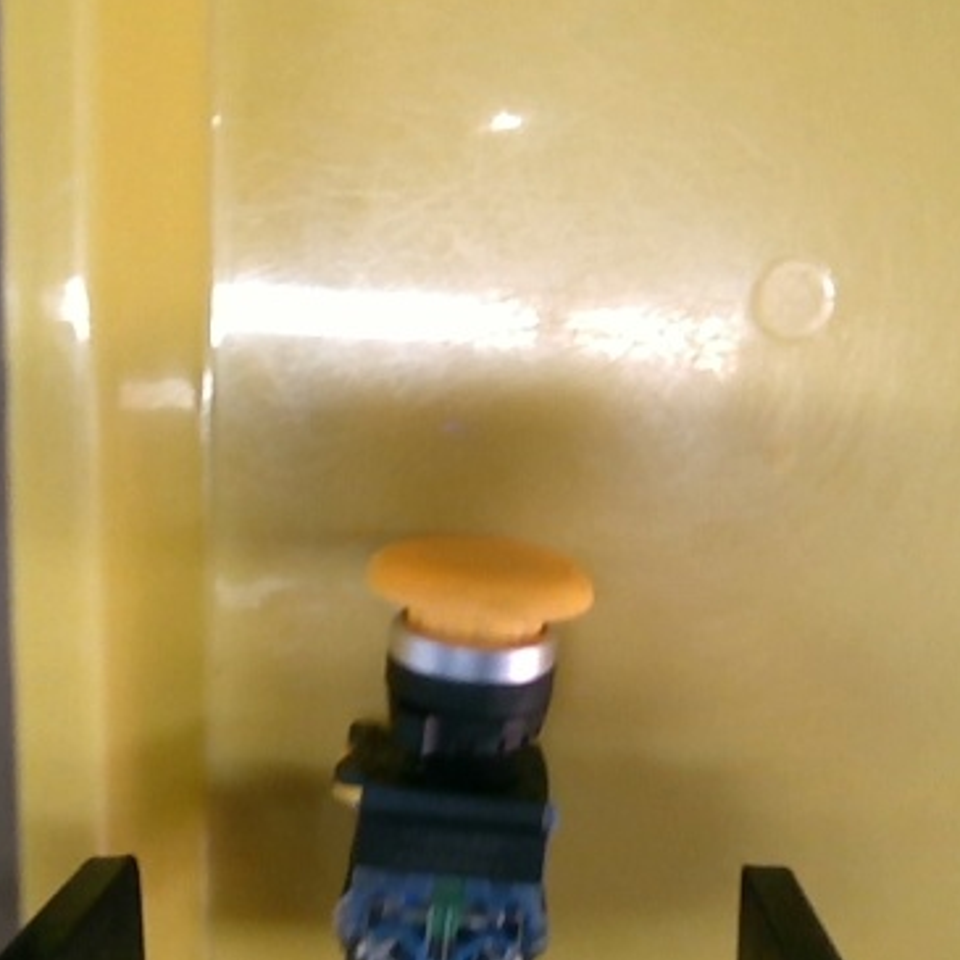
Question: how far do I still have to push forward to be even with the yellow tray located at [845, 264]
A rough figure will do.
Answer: Looks like 37 mm.

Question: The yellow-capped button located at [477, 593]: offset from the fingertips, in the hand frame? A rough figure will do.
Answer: That's 4 mm to the right, 46 mm up and 13 mm forward.

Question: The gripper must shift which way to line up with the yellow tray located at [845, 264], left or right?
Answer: I'd say right.

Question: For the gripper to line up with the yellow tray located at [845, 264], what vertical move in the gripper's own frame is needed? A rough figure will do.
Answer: That's 104 mm up, gripper frame.

